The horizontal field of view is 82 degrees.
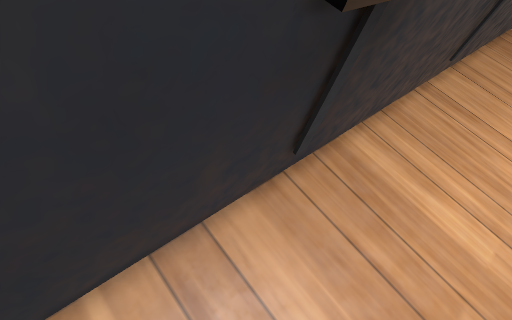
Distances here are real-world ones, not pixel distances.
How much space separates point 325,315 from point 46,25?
0.64 metres

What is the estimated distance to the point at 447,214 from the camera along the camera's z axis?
0.84 m

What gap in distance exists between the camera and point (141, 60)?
257 mm

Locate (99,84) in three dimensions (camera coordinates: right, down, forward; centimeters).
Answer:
(-13.1, -6.3, 24.7)

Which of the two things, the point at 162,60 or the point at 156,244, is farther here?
the point at 156,244

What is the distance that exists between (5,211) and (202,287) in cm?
38.5

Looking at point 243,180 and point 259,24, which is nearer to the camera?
point 259,24

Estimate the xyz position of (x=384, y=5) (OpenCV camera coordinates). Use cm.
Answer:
(19.4, -23.3, 44.4)

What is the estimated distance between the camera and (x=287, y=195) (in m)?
0.76

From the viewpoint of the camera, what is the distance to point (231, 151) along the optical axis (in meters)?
0.50

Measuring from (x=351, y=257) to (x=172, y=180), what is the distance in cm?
47.1

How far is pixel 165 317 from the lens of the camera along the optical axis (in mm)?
534

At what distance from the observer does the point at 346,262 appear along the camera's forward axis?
679 mm

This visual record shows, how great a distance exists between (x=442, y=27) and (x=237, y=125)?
73.8cm

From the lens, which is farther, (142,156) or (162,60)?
(142,156)

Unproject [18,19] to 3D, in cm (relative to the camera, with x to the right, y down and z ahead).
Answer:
(-14.4, -8.5, 17.9)

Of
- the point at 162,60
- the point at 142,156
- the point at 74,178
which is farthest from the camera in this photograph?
the point at 142,156

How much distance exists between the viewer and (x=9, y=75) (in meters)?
0.20

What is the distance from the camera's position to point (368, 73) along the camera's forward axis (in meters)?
0.69

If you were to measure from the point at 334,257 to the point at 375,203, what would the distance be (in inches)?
8.60

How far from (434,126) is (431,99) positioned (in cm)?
17.4

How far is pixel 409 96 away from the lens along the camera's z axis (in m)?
1.17

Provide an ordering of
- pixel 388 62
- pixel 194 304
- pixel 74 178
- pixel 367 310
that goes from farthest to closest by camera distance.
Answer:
pixel 388 62
pixel 367 310
pixel 194 304
pixel 74 178
